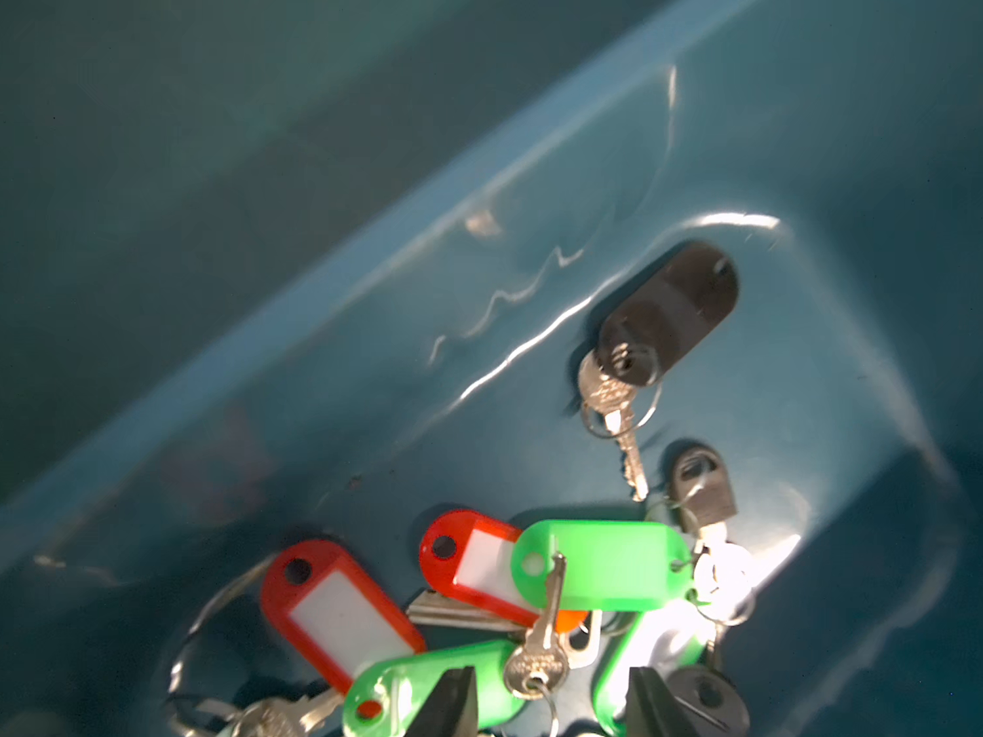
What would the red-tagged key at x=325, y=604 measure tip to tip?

3.5 cm

